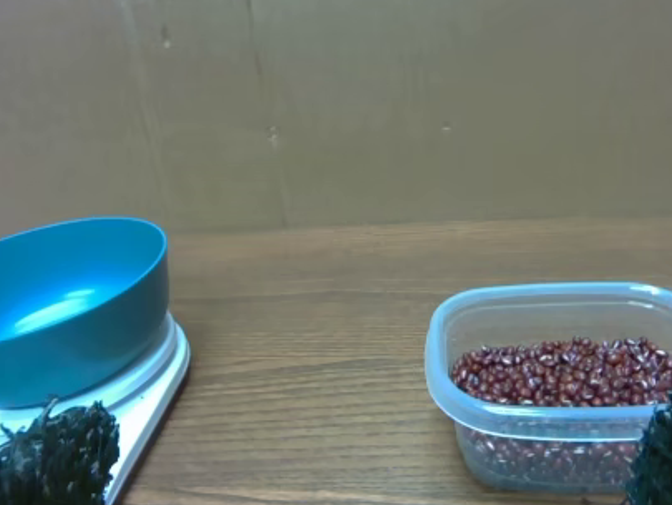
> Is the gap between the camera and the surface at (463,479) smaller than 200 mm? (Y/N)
N.
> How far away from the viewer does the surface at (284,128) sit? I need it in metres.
0.601 m.
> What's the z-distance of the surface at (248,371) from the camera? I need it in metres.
0.420 m.
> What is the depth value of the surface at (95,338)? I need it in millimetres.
332 mm.
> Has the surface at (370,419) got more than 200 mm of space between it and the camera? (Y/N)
Y.
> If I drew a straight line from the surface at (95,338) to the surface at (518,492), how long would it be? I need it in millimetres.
258 mm.
